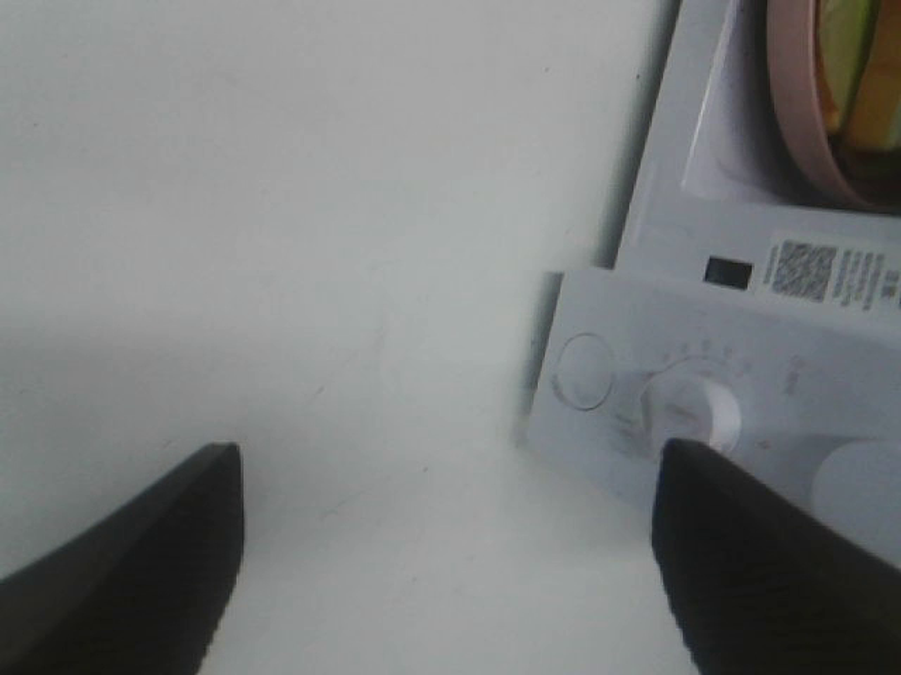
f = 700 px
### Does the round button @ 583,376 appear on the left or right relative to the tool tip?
right

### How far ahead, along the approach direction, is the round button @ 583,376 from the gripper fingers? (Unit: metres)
0.203

